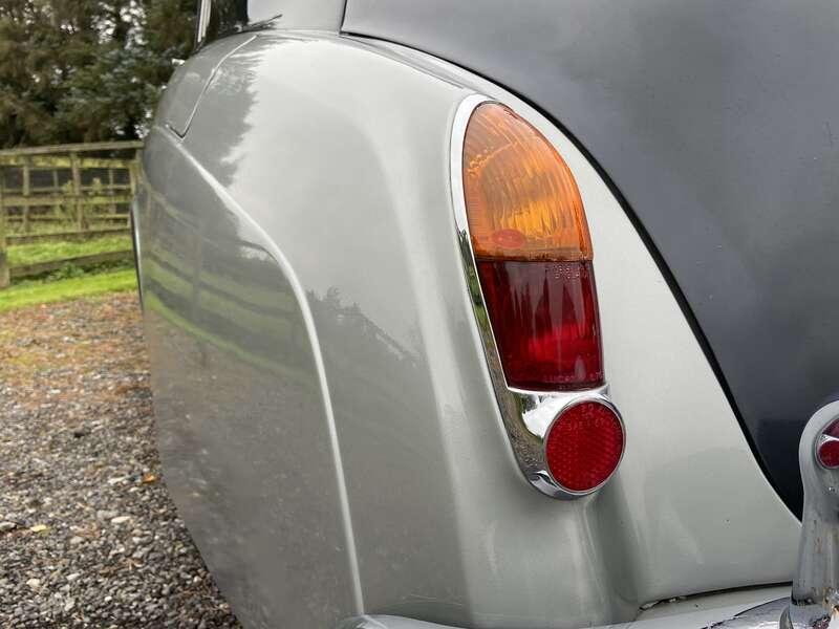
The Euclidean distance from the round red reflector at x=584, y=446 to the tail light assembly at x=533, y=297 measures 109 millimetres.
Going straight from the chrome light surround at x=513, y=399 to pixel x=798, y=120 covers 305 millimetres.
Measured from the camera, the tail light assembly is 861 millimetres away.
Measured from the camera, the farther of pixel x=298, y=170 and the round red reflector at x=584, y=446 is pixel x=298, y=170.
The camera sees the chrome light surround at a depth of 854 millimetres.
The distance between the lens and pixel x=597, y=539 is 869 millimetres.
